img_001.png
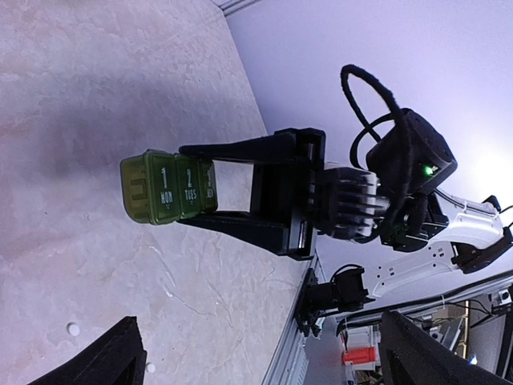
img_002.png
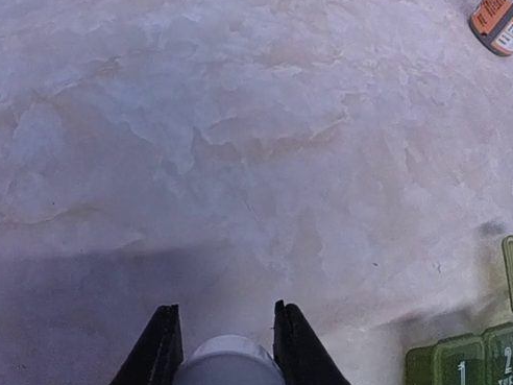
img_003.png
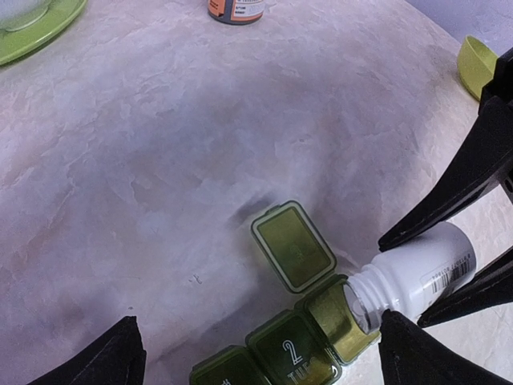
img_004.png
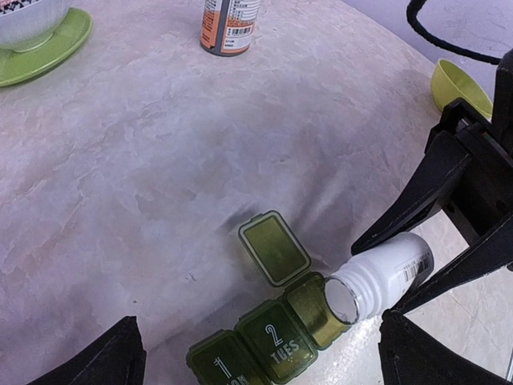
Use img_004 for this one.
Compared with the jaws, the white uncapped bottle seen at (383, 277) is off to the right.
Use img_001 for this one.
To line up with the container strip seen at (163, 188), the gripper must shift left.
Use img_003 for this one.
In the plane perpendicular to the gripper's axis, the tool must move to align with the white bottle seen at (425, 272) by 62 millimeters right and 20 millimeters up.
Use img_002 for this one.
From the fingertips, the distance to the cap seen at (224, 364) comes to 21 millimeters.
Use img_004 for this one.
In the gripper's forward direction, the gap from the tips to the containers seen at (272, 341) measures 19 millimeters.
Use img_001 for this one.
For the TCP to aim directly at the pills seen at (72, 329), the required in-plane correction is 126 millimeters left and 60 millimeters down.
